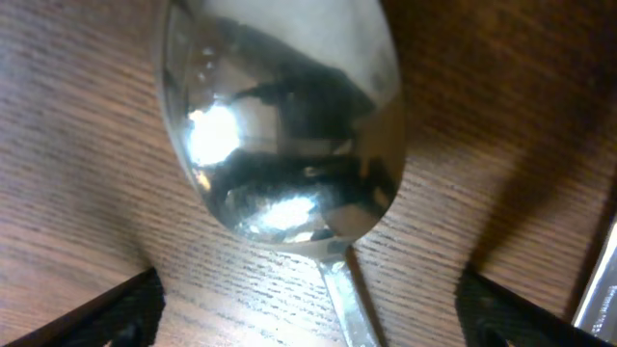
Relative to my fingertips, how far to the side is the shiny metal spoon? left by 0.4 centimetres
